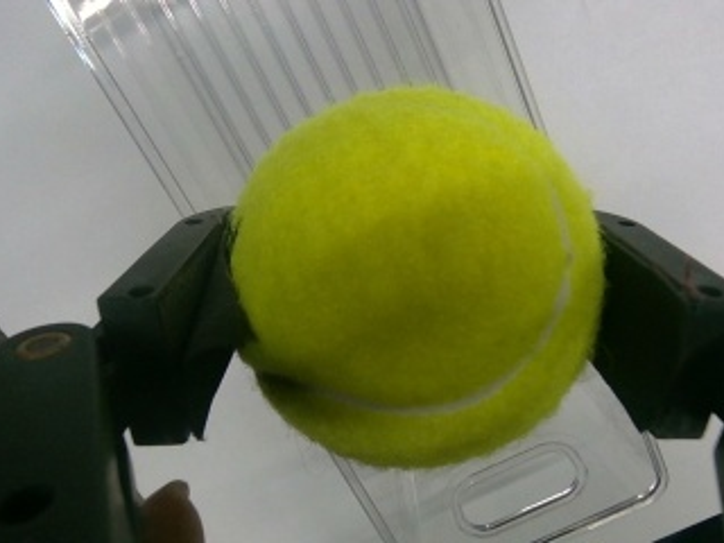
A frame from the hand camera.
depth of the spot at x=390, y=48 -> It's roughly 19.1 cm from the lens.
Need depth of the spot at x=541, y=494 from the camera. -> About 25.6 cm.
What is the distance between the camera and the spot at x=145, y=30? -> Its depth is about 18.7 cm.
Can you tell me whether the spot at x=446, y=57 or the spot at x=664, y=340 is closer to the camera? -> The spot at x=664, y=340 is the nearer one.
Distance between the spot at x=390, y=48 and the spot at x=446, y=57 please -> I get 2.3 cm.
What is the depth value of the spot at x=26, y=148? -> The camera is 19.8 cm from the spot at x=26, y=148.
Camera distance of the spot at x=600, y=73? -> 19.6 cm from the camera.
